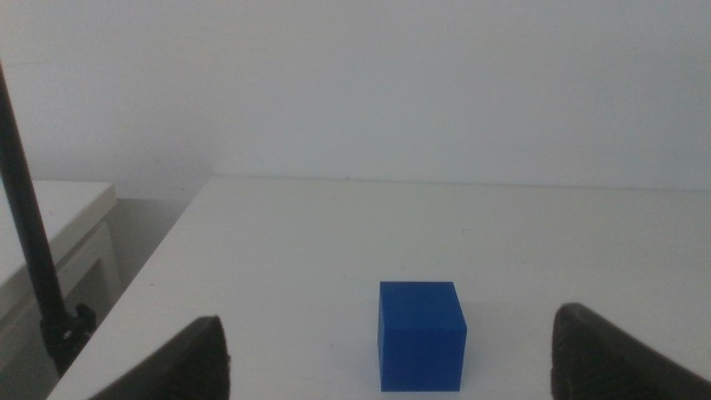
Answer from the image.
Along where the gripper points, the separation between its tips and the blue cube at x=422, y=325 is 17.3 cm.
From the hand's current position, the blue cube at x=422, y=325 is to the right.
